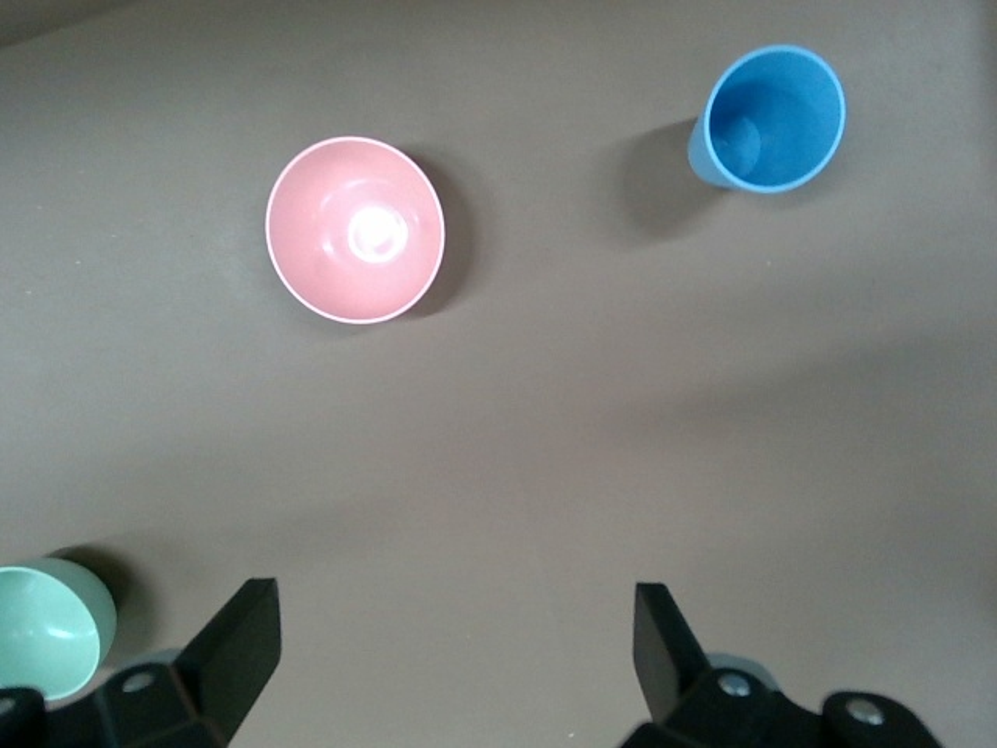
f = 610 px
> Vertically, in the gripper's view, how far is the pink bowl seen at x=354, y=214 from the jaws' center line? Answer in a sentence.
The up/down offset of the pink bowl from the tool axis, in the tool frame, is 15.2 cm up.
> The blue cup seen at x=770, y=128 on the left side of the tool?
no
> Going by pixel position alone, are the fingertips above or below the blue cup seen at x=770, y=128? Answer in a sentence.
In the photo, the fingertips are below the blue cup seen at x=770, y=128.
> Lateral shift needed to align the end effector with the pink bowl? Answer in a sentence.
The lateral shift required before the jaws line up with the pink bowl is 10.5 cm left.
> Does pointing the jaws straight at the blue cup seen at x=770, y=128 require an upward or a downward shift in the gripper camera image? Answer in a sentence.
Judging by the wrist camera, the tool tip reaches alignment with the blue cup seen at x=770, y=128 by moving up.
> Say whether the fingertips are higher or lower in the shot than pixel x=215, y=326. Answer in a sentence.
In the shot, the fingertips appear lower than pixel x=215, y=326.
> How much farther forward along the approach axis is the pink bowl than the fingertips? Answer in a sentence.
The pink bowl lies ahead of the gripper tips, along the gripper axis, by 34.0 cm.
